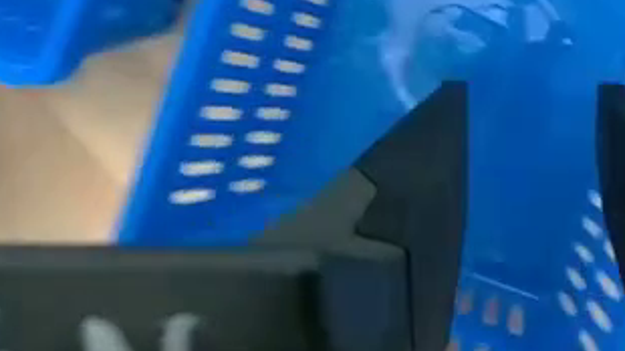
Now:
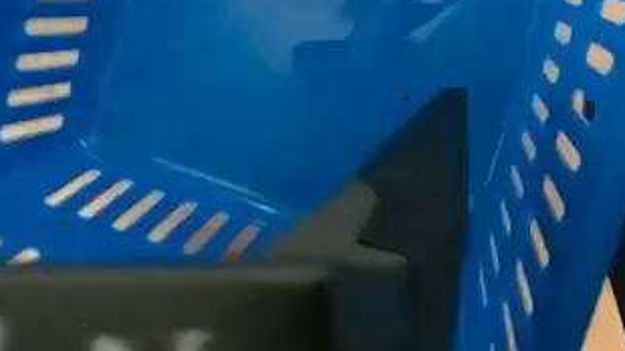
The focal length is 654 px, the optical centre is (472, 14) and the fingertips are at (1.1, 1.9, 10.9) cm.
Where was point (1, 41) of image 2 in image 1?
[247, 122]
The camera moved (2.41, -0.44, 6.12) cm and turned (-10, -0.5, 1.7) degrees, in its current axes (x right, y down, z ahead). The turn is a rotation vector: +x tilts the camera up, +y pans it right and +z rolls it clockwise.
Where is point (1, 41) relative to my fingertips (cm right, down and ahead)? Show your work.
Match in image 1: (247, 122)
Lens distortion: small
Without the rotation = (247, 122) rotated by (10, 0.5, -1.7) degrees = (258, 13)
Shift in x = 258 - 1 = 257 px
Pixels from centre = 258 - 472 = -214 px
Depth = (focal length × move right - pixels from centre × move ahead) / shift = (654 × 2.41 - (-214) × 6.12) / 257 = (1576.14 - (-1309.68)) / 257 = 2885.82 / 257 = 11.2 cm
Right of the camera = (x - centre x) × depth / focal length = (1 - 472) × 11.2 / 654 = -8.1 cm
Down from the camera = (y - centre y) × depth / focal length = (41 - 14) × 11.2 / 654 = 0.5 cm
From the fingertips = (right, down, depth) - fingertips = (-8.1, 0.5, 11.2) - (1.1, 1.9, 10.9) = (-9.2, -1.4, 0.3) cm
Is that point where the fingertips would close? no
